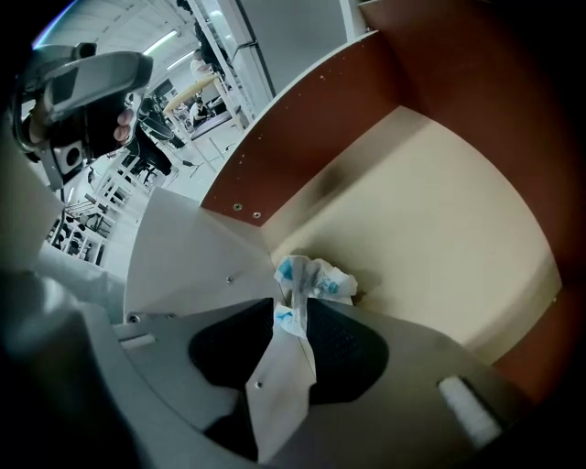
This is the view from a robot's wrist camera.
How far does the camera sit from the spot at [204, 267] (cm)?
11.7
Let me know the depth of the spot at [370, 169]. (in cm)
13.4
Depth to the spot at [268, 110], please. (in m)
0.098
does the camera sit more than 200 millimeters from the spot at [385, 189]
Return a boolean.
false
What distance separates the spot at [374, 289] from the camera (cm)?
11.5
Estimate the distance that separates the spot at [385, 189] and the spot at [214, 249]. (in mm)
190
